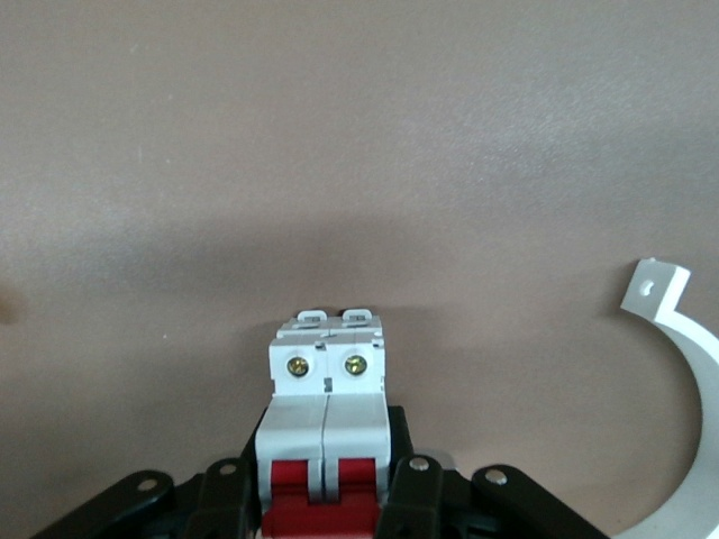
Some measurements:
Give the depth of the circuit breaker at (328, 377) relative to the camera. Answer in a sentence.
The camera sees the circuit breaker at (328, 377) at a depth of 13.4 cm.
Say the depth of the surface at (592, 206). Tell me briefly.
The surface at (592, 206) is at a depth of 16.5 cm.
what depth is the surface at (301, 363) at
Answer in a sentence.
The photo places the surface at (301, 363) at a depth of 13.4 cm.
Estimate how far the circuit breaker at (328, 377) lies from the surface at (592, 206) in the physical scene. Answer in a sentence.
From the surface at (592, 206) to the circuit breaker at (328, 377) it is 11.8 cm.
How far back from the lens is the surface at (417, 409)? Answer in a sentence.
The surface at (417, 409) lies at roughly 17.8 cm from the camera.
